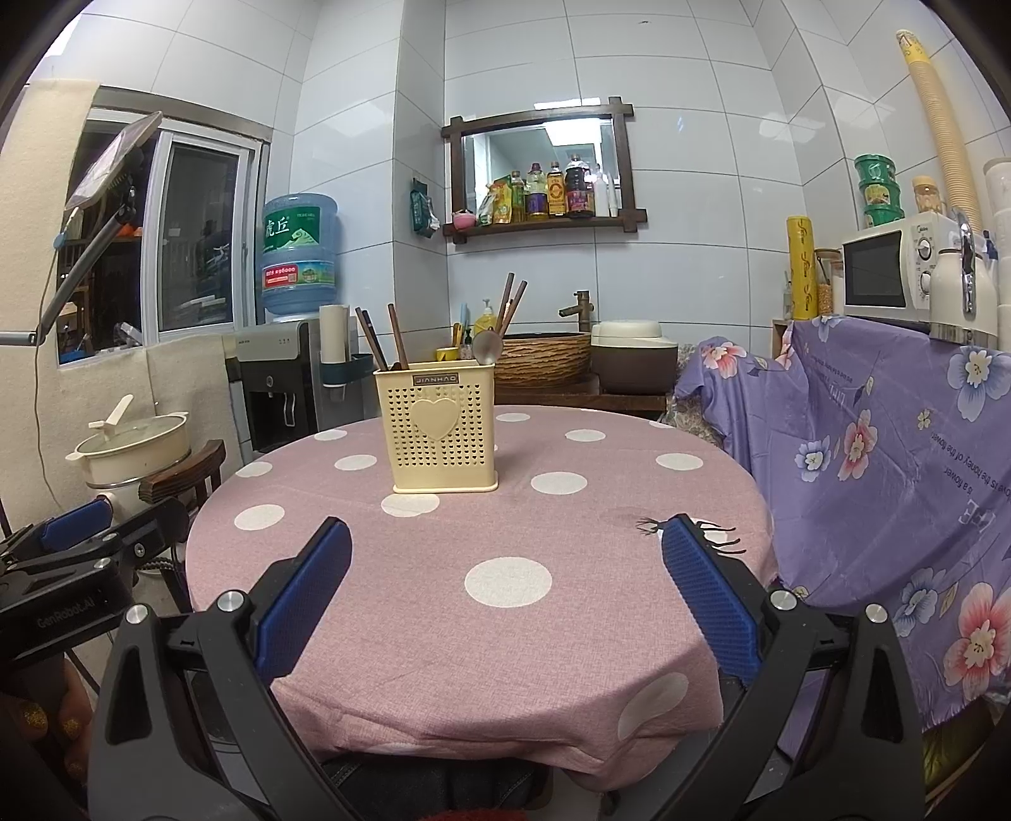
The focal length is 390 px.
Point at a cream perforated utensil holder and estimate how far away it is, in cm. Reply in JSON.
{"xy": [436, 406], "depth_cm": 44.3}
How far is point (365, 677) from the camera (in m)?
0.19
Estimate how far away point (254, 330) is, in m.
1.00
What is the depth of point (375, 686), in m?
0.18
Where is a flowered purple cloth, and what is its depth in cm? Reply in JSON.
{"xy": [829, 425], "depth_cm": 74.5}
